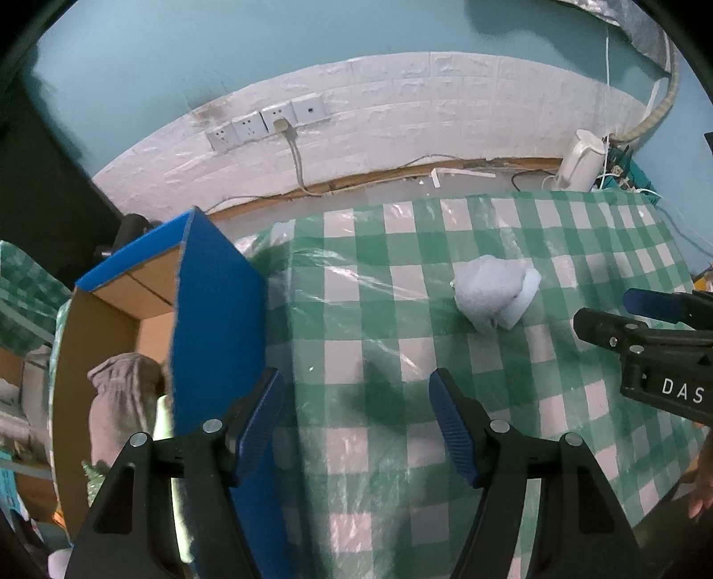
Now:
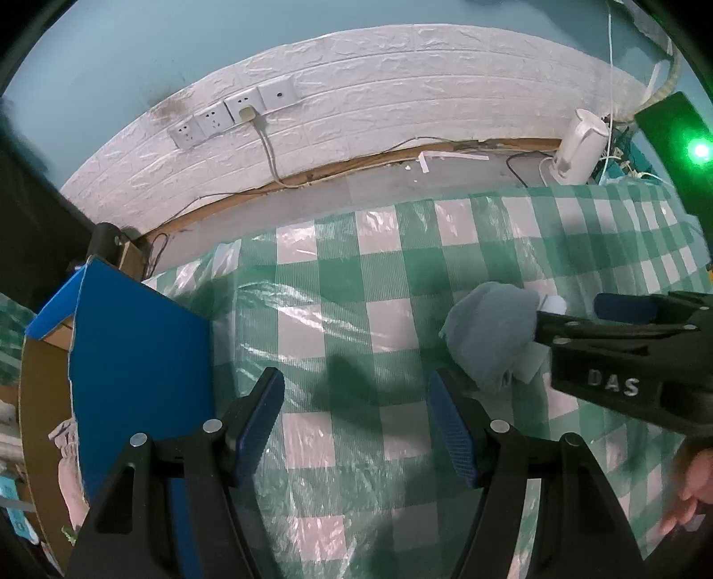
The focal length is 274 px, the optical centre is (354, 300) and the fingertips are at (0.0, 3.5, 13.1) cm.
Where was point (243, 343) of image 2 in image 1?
[296, 289]
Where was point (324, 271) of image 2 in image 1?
[359, 243]
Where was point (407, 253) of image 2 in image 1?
[420, 235]
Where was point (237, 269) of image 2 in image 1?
[293, 239]
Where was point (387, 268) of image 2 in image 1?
[405, 244]
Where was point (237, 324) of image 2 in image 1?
[292, 276]
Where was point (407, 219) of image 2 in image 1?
[421, 211]
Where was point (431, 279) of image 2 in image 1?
[437, 253]
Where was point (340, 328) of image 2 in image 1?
[371, 282]
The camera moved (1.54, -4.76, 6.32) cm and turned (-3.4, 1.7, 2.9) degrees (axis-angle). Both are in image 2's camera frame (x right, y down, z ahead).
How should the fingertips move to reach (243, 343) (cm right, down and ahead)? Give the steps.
Match in image 1: (296, 289)
Lens distortion: small
With the camera's turn undone = (296, 289) rotated by (3.4, -1.7, -2.9) degrees = (286, 276)
Shift in y = 276 - 343 = -67 px
Pixels from centre = 276 - 300 = -24 px
Depth = (focal length × move down - pixels from centre × move ahead) / shift = (274 × (-4.76) - (-24) × 6.32) / (-67) = (-1304.24 - (-151.68)) / (-67) = -1152.56 / (-67) = 17.2 cm
Right of the camera ≈ -7.5 cm
Down from the camera ≈ 2.9 cm
Offset = (right, down, depth) - fingertips = (-7.5, 2.9, 17.2) - (0.0, 3.5, 13.1) = (-7.5, -0.6, 4.1) cm
Between the fingers? no
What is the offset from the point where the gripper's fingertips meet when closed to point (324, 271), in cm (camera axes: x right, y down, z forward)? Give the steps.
Match in image 1: (359, 243)
Lens distortion: small
With the camera's turn undone = (359, 243) rotated by (3.4, -1.7, -2.9) degrees = (348, 226)
Shift in y = 226 - 271 = -45 px
Pixels from centre = 226 - 300 = -74 px
Depth = (focal length × move down - pixels from centre × move ahead) / shift = (274 × (-4.76) - (-74) × 6.32) / (-45) = (-1304.24 - (-467.68)) / (-45) = -836.56 / (-45) = 18.6 cm
Right of the camera = (x - centre x) × depth / focal length = (324 - 354) × 18.6 / 274 = -2.0 cm
Down from the camera = (y - centre y) × depth / focal length = (271 - 300) × 18.6 / 274 = -2.0 cm
Offset = (right, down, depth) - fingertips = (-2.0, -2.0, 18.6) - (0.0, 3.5, 13.1) = (-2.0, -5.5, 5.5) cm
Between the fingers? no
